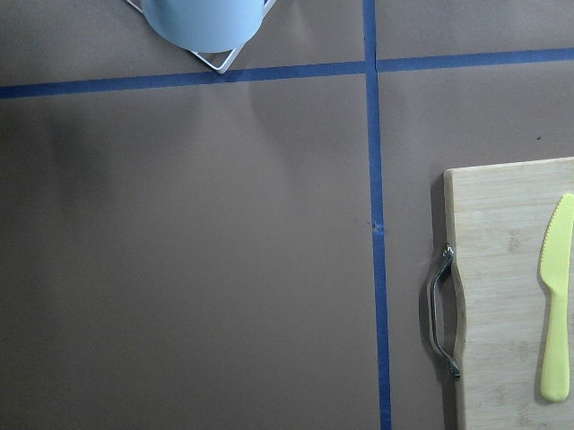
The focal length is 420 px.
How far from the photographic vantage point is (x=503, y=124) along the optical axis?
13.51 inches

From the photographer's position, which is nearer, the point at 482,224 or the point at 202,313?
the point at 482,224

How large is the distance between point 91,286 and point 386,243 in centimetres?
25.5

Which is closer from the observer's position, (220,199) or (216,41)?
(216,41)

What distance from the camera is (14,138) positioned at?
0.348 metres

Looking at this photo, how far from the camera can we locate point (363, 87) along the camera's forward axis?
342 mm

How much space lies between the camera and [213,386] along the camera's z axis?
0.365 m

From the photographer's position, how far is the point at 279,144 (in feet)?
1.139

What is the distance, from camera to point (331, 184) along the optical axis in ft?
1.147

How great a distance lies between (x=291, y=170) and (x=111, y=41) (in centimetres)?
18.1

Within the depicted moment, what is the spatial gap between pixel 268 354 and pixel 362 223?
14.0 cm

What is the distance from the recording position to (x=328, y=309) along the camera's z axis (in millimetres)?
359

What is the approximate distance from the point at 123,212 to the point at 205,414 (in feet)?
0.624

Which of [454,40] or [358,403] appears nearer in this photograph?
[454,40]

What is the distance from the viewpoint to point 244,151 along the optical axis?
348 mm

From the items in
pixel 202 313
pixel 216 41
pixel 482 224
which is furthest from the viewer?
pixel 202 313

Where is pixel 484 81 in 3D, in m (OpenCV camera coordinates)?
(0.161, -0.112, 0.341)

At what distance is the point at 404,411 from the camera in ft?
1.202

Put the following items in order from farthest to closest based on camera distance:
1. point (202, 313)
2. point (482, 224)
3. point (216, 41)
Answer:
point (202, 313), point (482, 224), point (216, 41)

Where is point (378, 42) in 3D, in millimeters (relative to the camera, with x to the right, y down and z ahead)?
(74, -142, 339)

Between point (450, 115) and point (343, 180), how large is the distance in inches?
4.03

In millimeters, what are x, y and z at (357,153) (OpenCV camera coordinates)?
(58, -53, 347)

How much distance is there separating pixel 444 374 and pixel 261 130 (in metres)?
0.263
